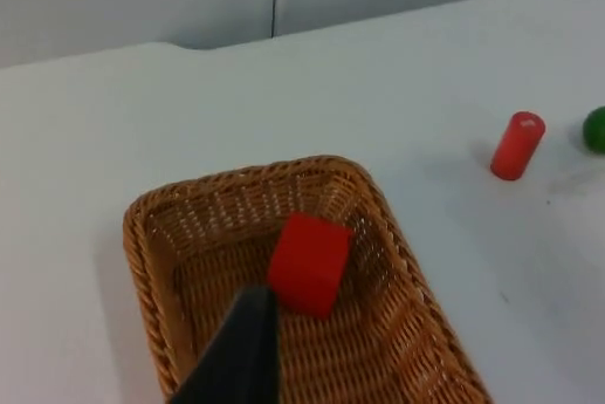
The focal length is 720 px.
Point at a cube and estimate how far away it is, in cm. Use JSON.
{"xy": [310, 261], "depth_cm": 48.2}
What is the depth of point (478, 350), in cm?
52.0
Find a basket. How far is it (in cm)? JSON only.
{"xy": [251, 176], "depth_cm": 53.4}
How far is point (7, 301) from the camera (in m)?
0.522
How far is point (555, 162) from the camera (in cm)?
65.5
